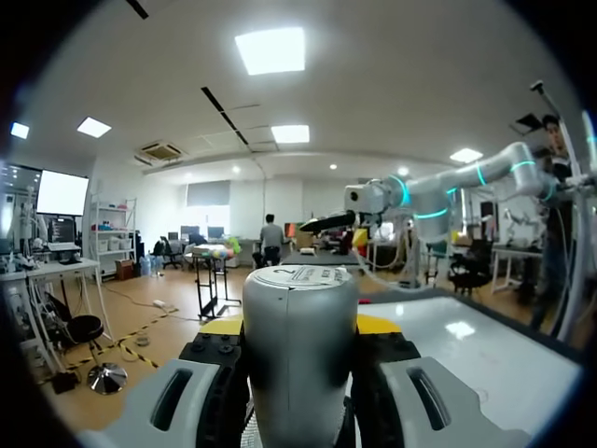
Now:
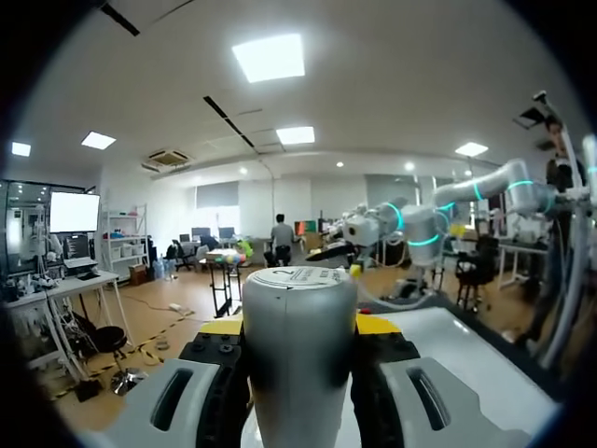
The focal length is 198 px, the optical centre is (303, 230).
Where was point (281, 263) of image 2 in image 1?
[269, 264]
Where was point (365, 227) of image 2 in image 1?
[369, 191]
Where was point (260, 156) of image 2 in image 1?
[254, 154]
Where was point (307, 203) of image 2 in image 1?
[298, 204]
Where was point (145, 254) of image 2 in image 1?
[132, 249]
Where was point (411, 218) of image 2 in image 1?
[418, 188]
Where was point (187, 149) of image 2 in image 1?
[181, 143]
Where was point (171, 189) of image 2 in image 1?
[162, 185]
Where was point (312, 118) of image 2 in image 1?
[308, 116]
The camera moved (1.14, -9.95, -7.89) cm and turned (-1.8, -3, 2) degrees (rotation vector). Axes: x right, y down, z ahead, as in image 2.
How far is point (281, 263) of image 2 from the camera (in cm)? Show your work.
Same point in image 1: (269, 264)
Lens distortion: small
Without the rotation = (269, 264) rotated by (1.8, 3, -2) degrees = (281, 258)
Shift in y = 258 - 263 = -5 px, too small to triangulate
Depth ≈ 424.5 cm
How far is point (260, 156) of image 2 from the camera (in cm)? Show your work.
Same point in image 1: (254, 154)
Lens distortion: too large to triangulate
Depth ≈ 382.5 cm
